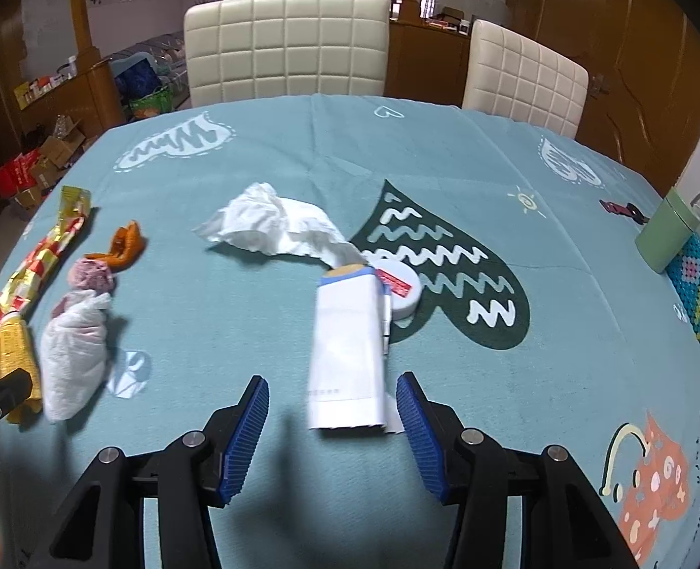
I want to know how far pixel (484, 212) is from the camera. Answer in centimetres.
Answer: 25.6 centimeters.
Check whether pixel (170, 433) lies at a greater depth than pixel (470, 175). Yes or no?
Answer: No.
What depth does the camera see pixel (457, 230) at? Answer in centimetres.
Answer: 23.4 centimeters.
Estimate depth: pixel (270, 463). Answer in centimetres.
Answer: 12.3 centimeters.
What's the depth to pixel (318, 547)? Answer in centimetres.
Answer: 9.9 centimeters.
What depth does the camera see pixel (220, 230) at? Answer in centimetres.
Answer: 18.4 centimeters.
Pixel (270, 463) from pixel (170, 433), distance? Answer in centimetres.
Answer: 5.6 centimeters.
